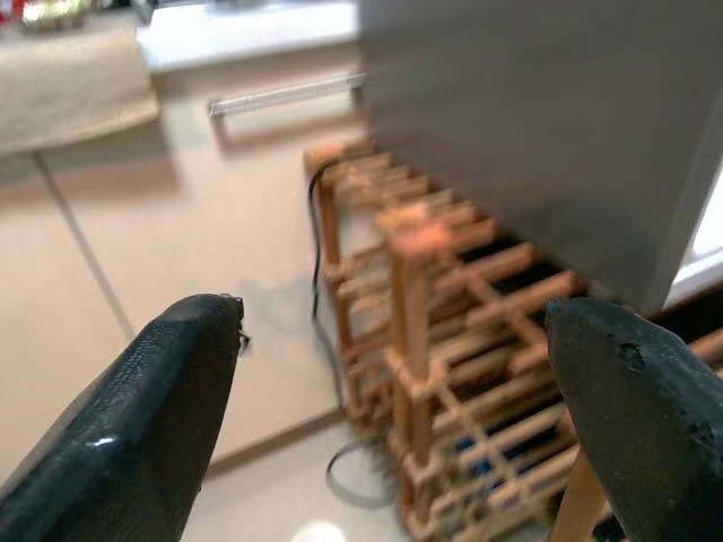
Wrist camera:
the spot at pixel 610,491 distance from lens (centimetres) = 7.9
measured depth of the spot at pixel 307,370 (centimetres) = 81.7
the spot at pixel 285,347-to-spot at pixel 349,461 depth gap (centimetres) = 12.9
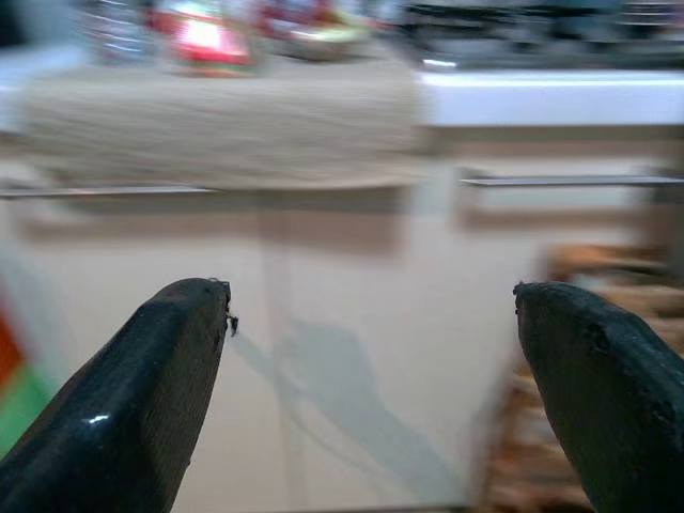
the spot at pixel 339,264 distance from lens (centimetres) = 47.2
measured depth of the spot at pixel 321,72 (centimetres) = 36.8
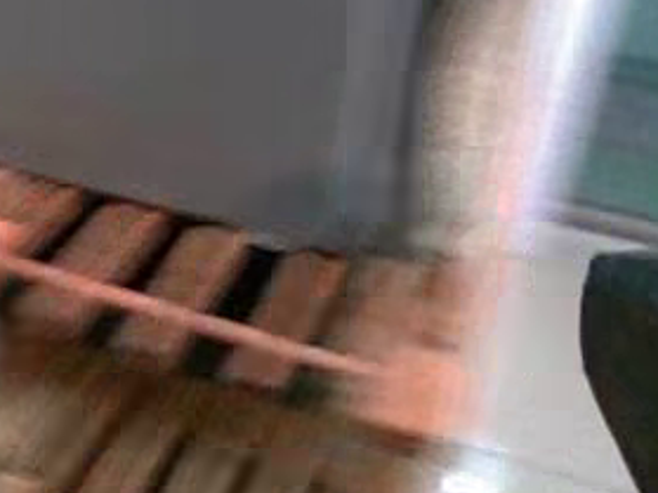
the spot at pixel 97,439 distance from lens (centimetres) = 51.3
measured depth of the spot at pixel 293,369 (centimetres) = 42.2
